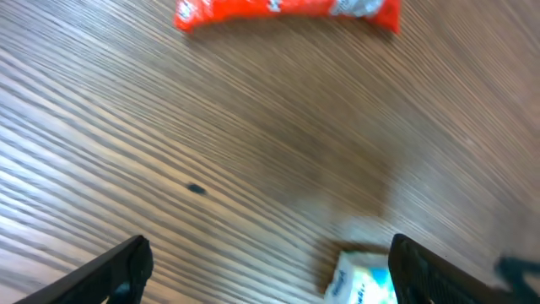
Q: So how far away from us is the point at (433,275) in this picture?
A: approximately 7.0cm
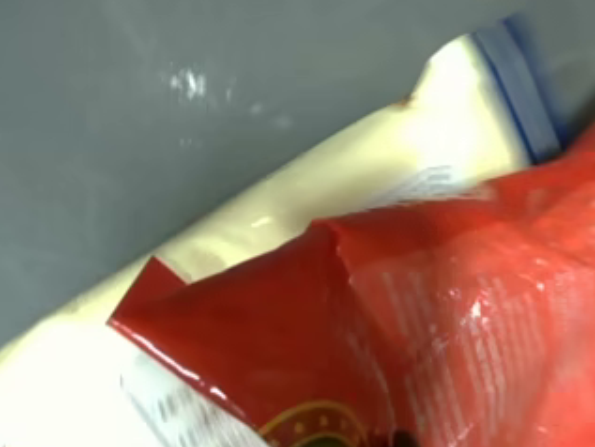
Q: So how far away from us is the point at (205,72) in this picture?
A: approximately 14.4cm
